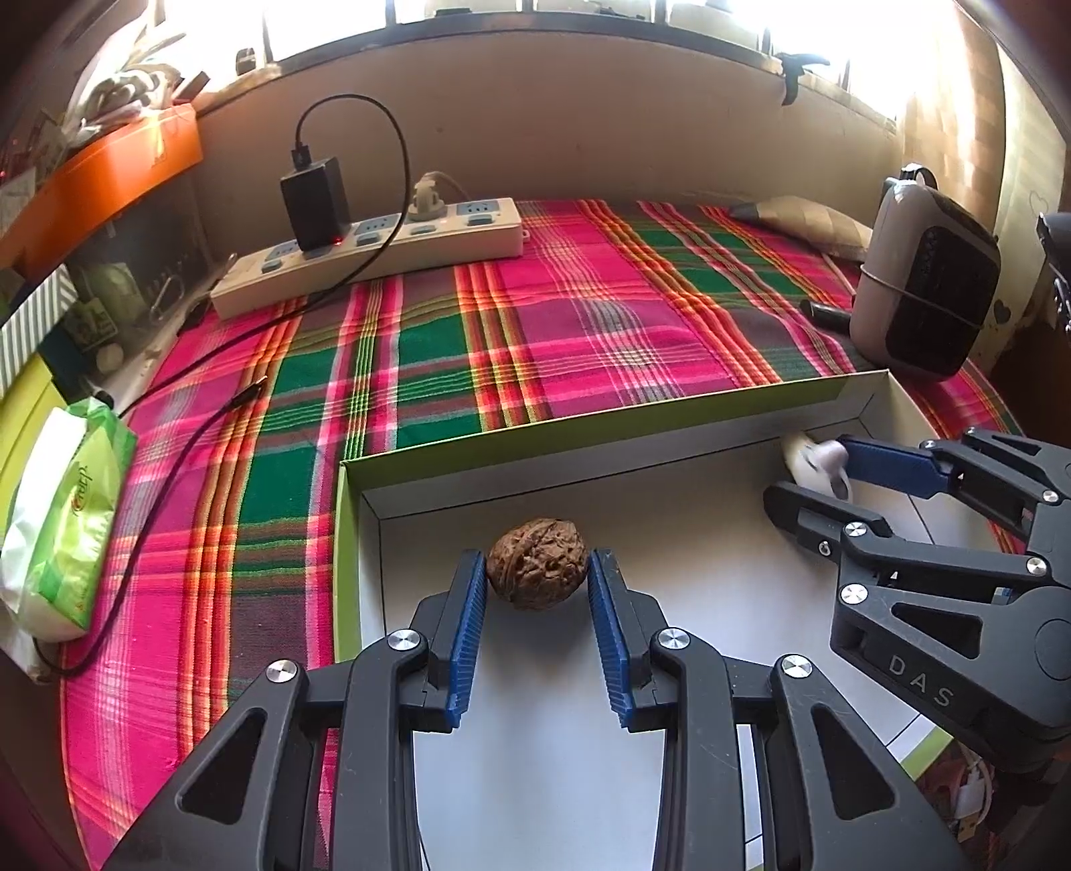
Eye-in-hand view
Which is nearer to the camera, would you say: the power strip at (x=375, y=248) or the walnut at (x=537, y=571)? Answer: The walnut
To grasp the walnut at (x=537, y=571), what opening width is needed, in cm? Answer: 2.9 centimetres
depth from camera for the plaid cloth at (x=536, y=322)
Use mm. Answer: 216 millimetres
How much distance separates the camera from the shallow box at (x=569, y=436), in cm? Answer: 13.1 centimetres
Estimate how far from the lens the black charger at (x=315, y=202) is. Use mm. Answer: 225 millimetres
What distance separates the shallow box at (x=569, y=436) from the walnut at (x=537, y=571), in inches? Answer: 1.8 inches
